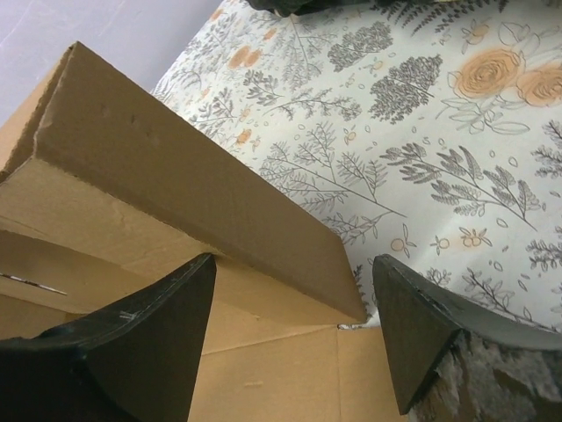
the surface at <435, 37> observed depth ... 287 millimeters
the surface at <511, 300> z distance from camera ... 170 millimeters
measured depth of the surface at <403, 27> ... 318 millimeters
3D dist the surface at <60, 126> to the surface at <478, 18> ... 282 millimeters
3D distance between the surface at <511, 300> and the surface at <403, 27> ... 246 millimeters
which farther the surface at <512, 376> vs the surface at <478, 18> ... The surface at <478, 18>
